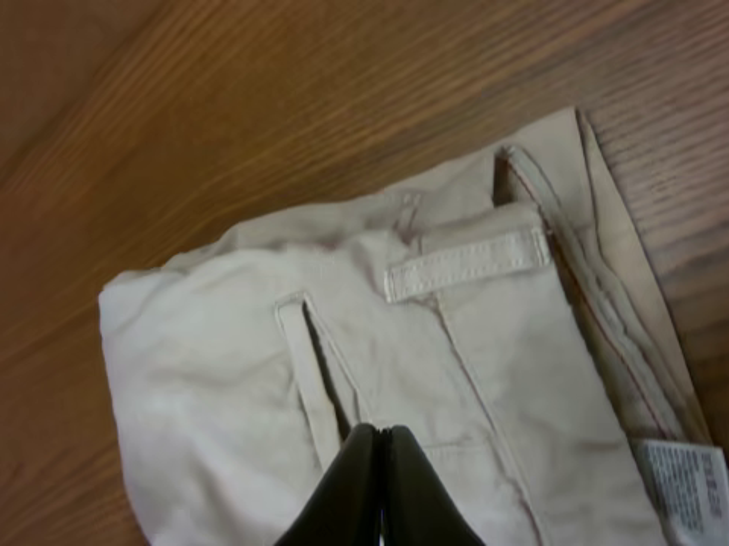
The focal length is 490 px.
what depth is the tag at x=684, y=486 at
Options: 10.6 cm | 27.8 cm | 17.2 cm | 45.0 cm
17.2 cm
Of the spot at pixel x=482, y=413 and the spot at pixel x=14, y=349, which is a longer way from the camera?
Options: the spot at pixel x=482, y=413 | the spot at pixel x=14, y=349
the spot at pixel x=14, y=349
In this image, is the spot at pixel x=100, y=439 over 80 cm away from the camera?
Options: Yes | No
No
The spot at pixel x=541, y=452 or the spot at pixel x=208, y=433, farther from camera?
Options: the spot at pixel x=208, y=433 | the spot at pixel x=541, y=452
the spot at pixel x=208, y=433
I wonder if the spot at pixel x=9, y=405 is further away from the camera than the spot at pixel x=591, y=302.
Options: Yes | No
Yes
